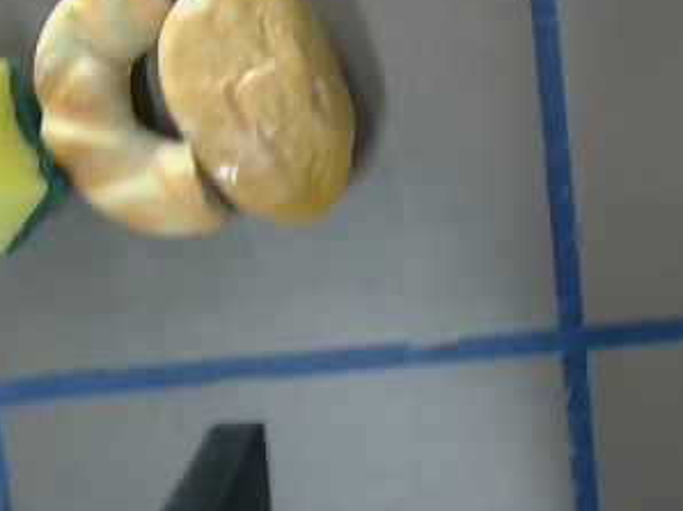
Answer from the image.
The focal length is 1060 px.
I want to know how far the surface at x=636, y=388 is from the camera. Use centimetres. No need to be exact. 40 centimetres
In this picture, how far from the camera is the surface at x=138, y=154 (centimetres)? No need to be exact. 39 centimetres
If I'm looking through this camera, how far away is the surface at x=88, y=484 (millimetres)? 446 millimetres
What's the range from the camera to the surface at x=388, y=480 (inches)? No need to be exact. 17 inches
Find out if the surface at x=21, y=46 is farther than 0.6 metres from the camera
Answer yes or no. no
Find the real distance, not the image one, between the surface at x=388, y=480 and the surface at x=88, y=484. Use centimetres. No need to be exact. 12 centimetres
